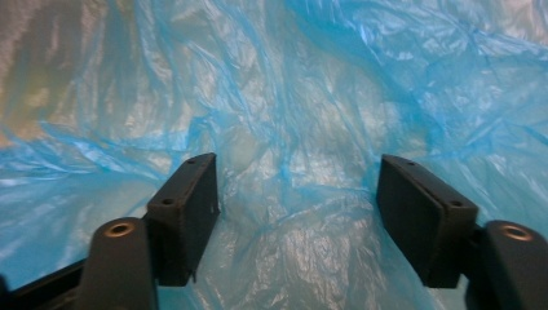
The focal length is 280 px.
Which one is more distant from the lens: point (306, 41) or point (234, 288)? Point (306, 41).
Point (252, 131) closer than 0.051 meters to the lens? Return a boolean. False
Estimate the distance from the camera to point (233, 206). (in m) Around 0.105 meters.
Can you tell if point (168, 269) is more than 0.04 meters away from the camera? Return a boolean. True
